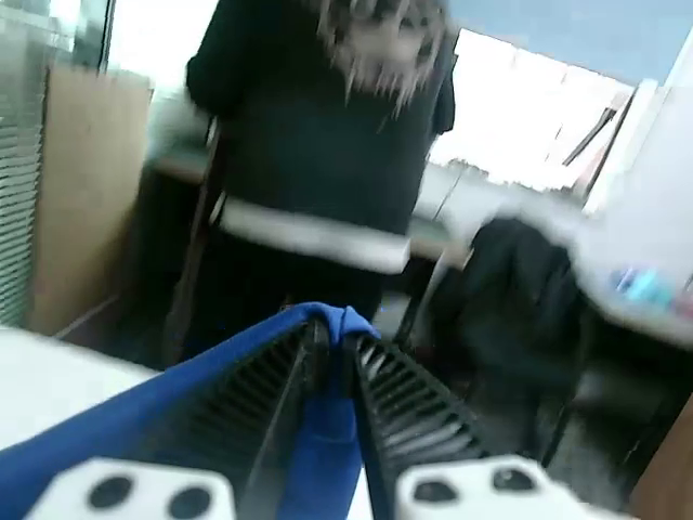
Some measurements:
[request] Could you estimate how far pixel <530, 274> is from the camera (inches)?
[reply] 68.4 inches from the camera.
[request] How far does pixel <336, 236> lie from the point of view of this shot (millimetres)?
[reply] Estimated at 927 millimetres.
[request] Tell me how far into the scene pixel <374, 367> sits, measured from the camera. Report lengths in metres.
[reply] About 0.109 metres.
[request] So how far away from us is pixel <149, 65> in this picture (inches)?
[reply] It's 64.2 inches away.
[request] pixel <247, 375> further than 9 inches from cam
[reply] no
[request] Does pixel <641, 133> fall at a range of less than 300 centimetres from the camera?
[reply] yes
